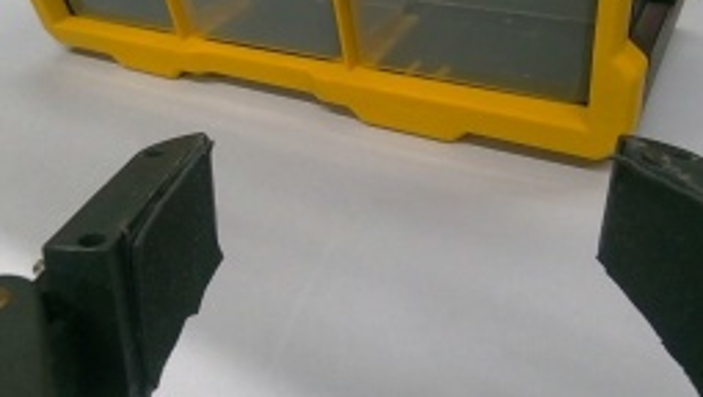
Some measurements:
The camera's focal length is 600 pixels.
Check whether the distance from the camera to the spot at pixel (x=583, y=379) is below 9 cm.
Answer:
no
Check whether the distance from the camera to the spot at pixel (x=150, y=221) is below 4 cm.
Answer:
no
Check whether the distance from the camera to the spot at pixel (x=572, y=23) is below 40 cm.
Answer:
yes
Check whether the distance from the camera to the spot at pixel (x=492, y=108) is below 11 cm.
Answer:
no
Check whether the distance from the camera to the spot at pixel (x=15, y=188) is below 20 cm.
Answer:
no
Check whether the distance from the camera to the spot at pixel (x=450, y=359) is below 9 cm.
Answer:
no
